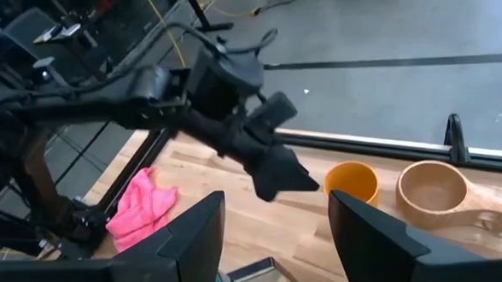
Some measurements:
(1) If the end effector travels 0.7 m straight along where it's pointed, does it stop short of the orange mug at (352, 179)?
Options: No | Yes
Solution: No
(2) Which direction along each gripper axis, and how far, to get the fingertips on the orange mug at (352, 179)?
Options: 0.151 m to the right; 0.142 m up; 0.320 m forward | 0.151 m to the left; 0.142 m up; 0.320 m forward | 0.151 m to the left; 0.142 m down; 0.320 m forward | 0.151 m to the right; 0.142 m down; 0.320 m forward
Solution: 0.151 m to the right; 0.142 m down; 0.320 m forward
